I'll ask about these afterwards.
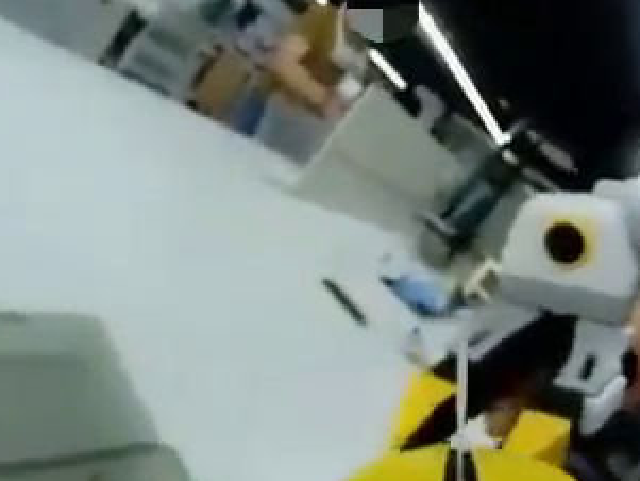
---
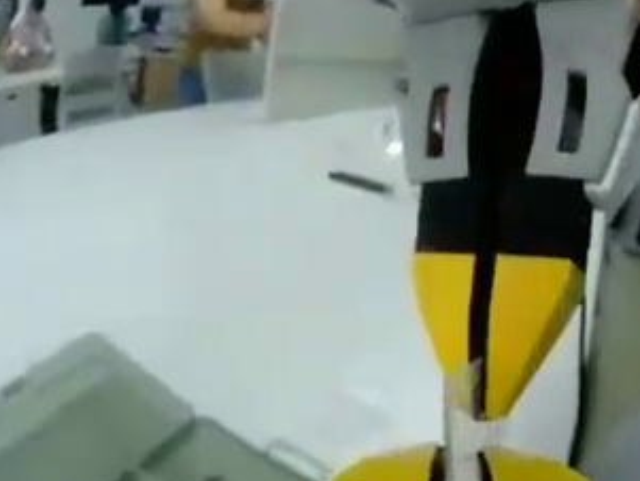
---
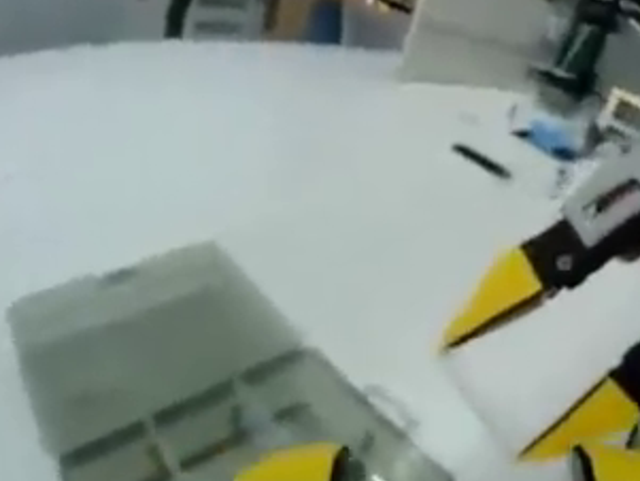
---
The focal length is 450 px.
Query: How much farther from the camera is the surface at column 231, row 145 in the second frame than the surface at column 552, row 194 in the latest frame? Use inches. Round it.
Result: 10 inches.
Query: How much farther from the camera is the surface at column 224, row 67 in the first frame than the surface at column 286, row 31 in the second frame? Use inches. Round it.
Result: 116 inches.
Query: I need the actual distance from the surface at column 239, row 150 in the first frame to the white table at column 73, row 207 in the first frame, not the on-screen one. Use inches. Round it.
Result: Approximately 32 inches.
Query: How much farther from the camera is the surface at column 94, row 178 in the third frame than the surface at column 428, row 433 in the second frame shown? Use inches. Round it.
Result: 7 inches.
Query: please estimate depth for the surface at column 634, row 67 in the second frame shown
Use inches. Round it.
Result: Approximately 4 inches.
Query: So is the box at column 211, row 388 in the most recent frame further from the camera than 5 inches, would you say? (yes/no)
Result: Yes.
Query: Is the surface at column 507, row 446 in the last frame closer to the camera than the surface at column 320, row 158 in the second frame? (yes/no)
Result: Yes.
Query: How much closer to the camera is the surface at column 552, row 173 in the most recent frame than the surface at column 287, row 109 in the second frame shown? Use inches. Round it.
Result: 17 inches.
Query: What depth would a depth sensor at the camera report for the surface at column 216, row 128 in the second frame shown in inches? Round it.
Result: Approximately 43 inches.
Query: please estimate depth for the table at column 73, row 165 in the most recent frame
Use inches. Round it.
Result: Approximately 18 inches.
